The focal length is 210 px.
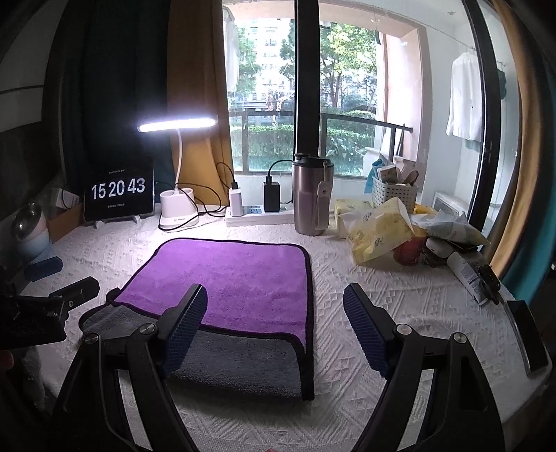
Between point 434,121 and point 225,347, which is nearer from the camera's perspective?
point 225,347

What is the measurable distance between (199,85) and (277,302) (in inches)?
19.08

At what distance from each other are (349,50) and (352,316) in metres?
2.899

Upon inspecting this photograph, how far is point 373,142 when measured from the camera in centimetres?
212.2

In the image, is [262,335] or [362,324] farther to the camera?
[262,335]

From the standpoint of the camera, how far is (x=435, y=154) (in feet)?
5.605

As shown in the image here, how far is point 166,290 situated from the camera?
0.940 feet

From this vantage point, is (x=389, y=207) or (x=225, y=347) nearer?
(x=225, y=347)

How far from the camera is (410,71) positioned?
1.513 metres

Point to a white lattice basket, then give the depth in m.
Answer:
(392, 191), 0.434 m

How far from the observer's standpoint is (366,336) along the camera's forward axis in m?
0.083

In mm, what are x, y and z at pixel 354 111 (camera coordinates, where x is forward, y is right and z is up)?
(2216, 970, 1422)

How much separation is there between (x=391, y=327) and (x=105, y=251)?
1.702ft

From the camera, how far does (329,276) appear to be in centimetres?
33.3

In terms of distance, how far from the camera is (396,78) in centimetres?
181.0

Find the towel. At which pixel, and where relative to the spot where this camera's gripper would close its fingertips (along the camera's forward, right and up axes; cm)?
(226, 279), offset (19.3, -7.8, -4.4)

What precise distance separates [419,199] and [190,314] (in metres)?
2.506

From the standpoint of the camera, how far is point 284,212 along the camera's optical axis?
51.9 centimetres

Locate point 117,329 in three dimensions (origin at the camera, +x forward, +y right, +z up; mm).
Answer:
(191, -198, -127)
